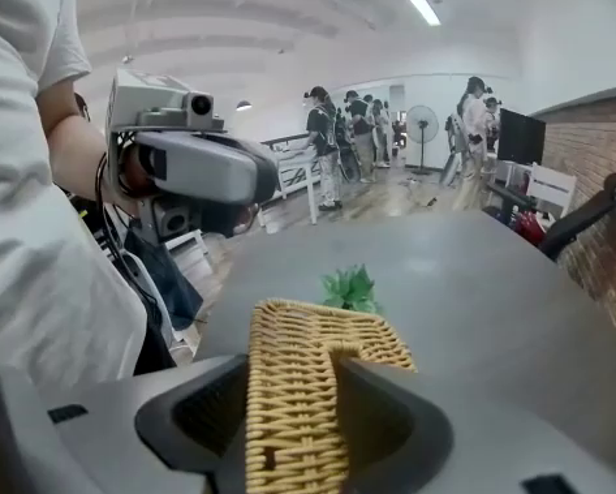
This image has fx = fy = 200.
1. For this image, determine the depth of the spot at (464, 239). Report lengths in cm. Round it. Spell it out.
Forty-five centimetres.
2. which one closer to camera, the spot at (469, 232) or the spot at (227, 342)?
The spot at (227, 342).
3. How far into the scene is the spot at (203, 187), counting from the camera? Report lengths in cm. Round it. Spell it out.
Eleven centimetres.
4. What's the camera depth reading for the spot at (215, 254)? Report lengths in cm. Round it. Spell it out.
Two hundred twenty-seven centimetres.
